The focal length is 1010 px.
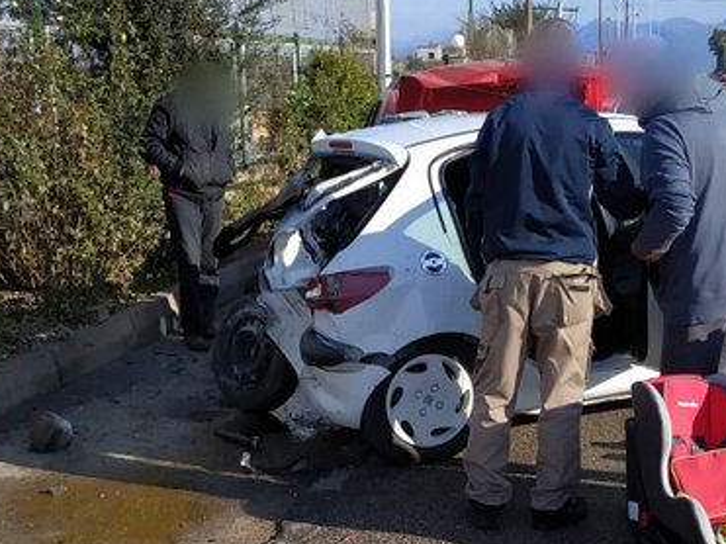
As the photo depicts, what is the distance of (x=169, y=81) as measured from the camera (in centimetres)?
844

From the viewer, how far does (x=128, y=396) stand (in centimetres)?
597

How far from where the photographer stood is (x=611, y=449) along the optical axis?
15.7 feet

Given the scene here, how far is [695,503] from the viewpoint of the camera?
3339mm

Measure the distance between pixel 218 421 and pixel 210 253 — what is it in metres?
1.78

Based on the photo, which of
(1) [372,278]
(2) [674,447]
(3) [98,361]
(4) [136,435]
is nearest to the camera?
(2) [674,447]

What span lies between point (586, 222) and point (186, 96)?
3730mm

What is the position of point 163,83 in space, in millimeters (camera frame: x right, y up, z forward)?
(-1649, 1564, 8413)

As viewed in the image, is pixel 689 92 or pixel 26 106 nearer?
pixel 689 92

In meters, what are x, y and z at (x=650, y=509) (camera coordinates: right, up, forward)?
(1.03, -0.85, 3.54)

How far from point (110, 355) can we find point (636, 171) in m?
3.61

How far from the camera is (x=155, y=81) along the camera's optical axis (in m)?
8.36

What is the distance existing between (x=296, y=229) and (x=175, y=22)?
14.9 feet

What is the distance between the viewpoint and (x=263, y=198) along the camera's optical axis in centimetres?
1078

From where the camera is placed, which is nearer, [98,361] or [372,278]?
[372,278]

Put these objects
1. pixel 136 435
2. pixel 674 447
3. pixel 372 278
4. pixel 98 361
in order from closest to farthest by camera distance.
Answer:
pixel 674 447 → pixel 372 278 → pixel 136 435 → pixel 98 361

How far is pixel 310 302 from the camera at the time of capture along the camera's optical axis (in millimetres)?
4555

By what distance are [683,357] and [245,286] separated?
195 inches

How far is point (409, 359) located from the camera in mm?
4550

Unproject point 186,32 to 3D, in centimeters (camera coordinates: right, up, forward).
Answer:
(-153, 209, 885)

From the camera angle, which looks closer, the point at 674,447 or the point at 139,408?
the point at 674,447

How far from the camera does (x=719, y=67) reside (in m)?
4.26

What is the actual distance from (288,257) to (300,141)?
7011 mm
